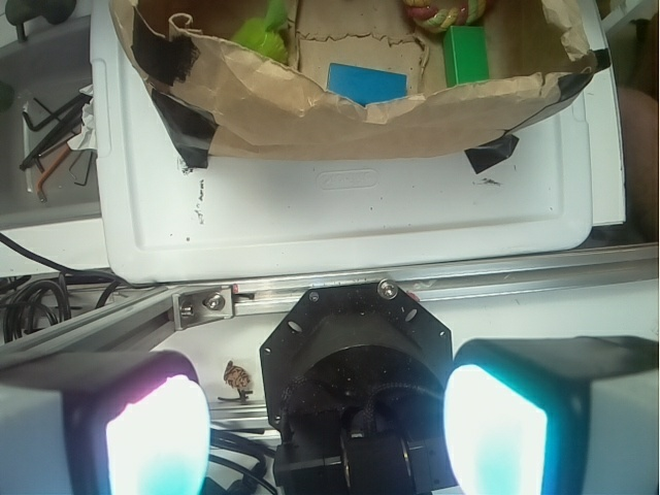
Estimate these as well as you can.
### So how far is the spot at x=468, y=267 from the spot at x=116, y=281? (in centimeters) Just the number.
29.5

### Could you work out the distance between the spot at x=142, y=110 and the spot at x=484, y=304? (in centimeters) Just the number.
32.6

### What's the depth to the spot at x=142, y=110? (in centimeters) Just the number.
27.4

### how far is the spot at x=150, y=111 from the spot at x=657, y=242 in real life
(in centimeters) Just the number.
46.3

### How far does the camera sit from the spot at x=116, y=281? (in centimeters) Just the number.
28.3

